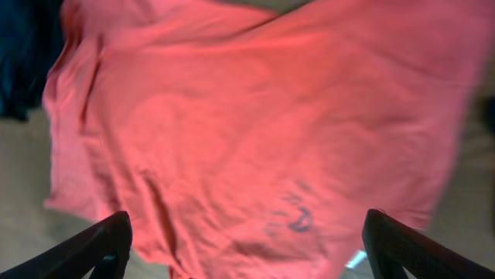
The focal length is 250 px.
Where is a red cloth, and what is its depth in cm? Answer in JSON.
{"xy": [253, 122], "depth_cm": 36.3}
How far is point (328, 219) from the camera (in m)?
0.349
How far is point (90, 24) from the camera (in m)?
0.430
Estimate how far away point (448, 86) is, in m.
0.283
